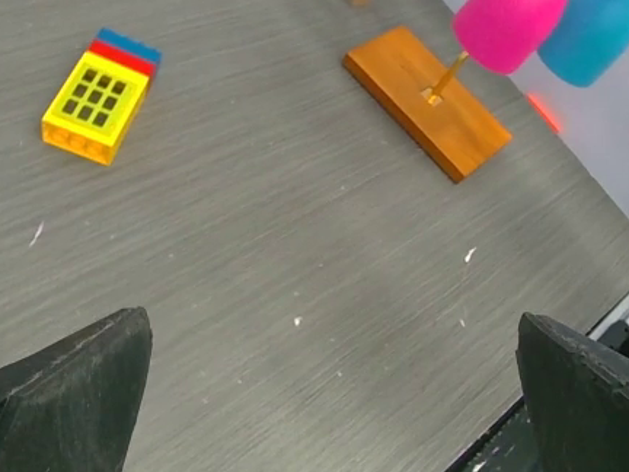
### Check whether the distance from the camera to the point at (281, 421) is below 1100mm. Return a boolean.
True

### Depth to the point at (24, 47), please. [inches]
25.1in

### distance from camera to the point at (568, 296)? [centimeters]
73.7cm

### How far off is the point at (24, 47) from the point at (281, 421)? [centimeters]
44.4cm

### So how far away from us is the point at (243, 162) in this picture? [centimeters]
66.3cm

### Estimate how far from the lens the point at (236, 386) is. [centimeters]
54.5cm

